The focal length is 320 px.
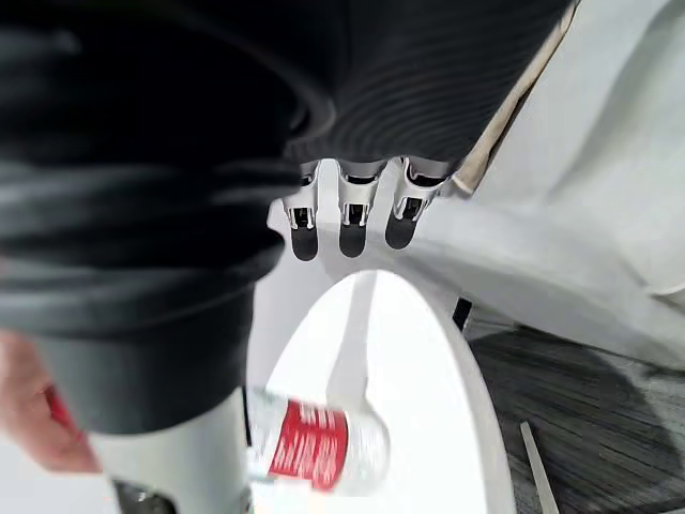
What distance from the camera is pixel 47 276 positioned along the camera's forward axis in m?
0.043

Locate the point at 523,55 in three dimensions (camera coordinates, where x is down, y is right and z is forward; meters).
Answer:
(-0.042, 0.037, 0.061)

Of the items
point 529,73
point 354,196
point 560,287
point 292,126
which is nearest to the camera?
point 292,126

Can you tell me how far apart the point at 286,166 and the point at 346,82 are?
0.056 ft

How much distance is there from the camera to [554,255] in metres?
0.304

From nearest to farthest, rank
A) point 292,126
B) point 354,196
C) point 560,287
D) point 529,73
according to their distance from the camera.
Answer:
point 292,126 < point 354,196 < point 560,287 < point 529,73

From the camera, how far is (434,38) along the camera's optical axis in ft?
0.166

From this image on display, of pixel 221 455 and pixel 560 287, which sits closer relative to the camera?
pixel 221 455

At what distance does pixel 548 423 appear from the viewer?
2.139 ft

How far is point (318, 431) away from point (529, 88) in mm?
557

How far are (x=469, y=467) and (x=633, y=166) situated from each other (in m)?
0.328

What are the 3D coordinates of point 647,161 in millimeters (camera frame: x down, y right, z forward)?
(-105, 298, 298)

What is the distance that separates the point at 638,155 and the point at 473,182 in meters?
0.237

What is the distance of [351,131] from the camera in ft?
0.235

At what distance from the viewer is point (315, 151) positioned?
0.080 metres

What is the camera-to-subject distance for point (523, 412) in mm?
703

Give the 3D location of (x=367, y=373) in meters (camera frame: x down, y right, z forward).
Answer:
(0.093, 0.033, 0.297)

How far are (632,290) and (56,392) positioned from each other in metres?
0.483

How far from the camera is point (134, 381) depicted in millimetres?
50

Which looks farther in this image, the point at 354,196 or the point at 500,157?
the point at 500,157

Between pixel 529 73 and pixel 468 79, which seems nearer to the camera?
pixel 468 79

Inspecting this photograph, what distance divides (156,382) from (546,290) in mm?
341

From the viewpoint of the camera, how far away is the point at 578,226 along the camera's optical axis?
34.1 cm
